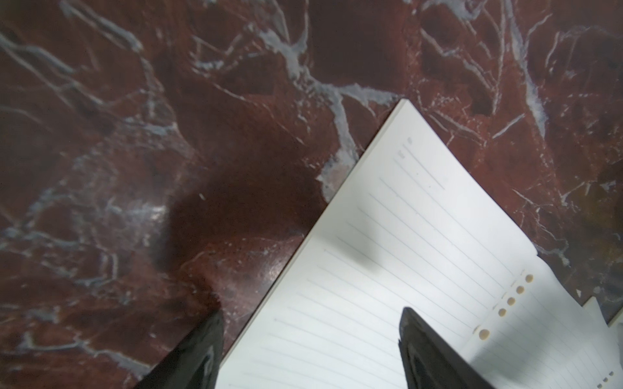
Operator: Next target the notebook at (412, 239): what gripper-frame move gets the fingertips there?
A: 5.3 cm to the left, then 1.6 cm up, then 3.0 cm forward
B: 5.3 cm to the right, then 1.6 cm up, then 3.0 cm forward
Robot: B
